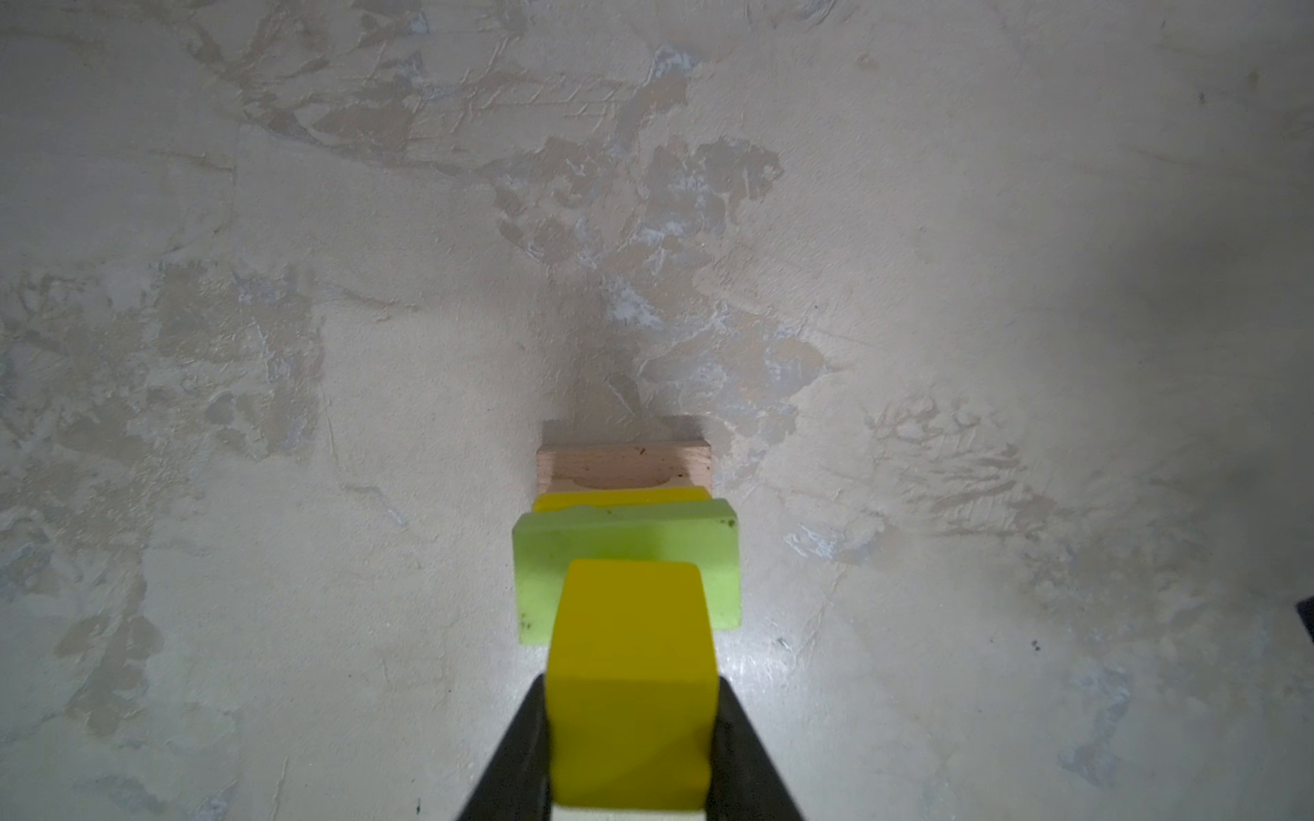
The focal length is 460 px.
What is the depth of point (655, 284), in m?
0.207
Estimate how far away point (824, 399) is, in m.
0.212
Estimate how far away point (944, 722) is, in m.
0.222
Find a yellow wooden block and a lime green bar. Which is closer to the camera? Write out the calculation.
Yellow wooden block: pixel (632, 682), depth ~ 7.4 cm
Lime green bar: pixel (677, 531), depth ~ 12.2 cm
Comparison: 7.4 < 12.2
Closer: yellow wooden block
